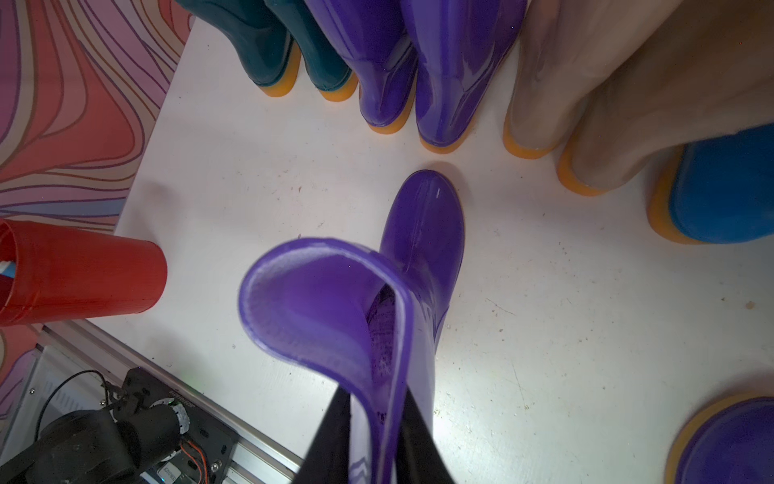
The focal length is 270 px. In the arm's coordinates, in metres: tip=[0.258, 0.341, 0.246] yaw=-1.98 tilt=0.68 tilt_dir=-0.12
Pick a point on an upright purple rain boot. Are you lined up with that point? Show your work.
Upright purple rain boot: pixel (423, 222)
Spot straight below the gripper: (419, 326)
Gap right in the image ~ 0.010 m
Gap up in the image ~ 0.106 m
Image right, in the arm's axes = (cos(yaw), sin(yaw)) = (cos(-1.98), sin(-1.98)) = (-0.398, -0.917)
Image up, in the arm's axes = (-sin(yaw), cos(yaw)) = (0.917, -0.398)
Move = gap right * image right + gap up * image up = 0.010 * (-0.398, -0.917) + 0.106 * (0.917, -0.398) = (0.093, -0.051) m
New position = tip + move = (0.258, 0.341) + (0.093, -0.051) = (0.351, 0.290) m
Distance to move = sqrt(0.093**2 + (-0.051)**2) = 0.106 m
Lined up (within 0.02 m)? 0.106 >= 0.02, so no
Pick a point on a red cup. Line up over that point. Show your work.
Red cup: pixel (83, 272)
Spot straight below the gripper: (419, 326)
Gap right in the image ~ -0.379 m
Gap up in the image ~ 0.054 m
Image right, in the arm's axes = (cos(yaw), sin(yaw)) = (cos(-1.98), sin(-1.98)) = (-0.398, -0.917)
Image up, in the arm's axes = (-sin(yaw), cos(yaw)) = (0.917, -0.398)
Move = gap right * image right + gap up * image up = -0.379 * (-0.398, -0.917) + 0.054 * (0.917, -0.398) = (0.200, 0.326) m
New position = tip + move = (0.258, 0.341) + (0.200, 0.326) = (0.458, 0.667) m
Distance to move = sqrt(0.200**2 + 0.326**2) = 0.382 m
Already lined up (within 0.02 m)? 0.382 >= 0.02, so no
